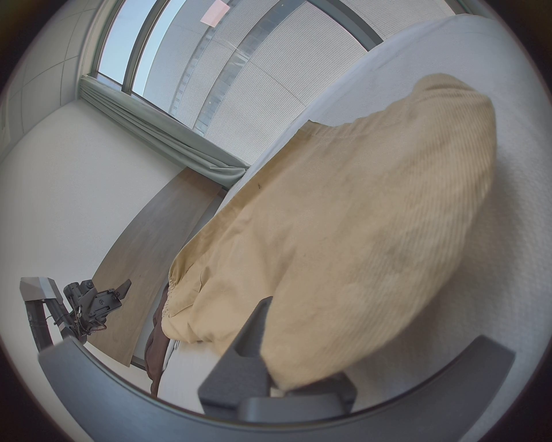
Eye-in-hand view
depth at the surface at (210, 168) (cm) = 112
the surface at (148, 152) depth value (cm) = 103
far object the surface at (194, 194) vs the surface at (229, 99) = surface at (194, 194)
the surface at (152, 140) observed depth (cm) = 96
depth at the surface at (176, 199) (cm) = 101
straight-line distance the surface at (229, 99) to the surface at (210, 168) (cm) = 56
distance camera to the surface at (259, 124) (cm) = 103
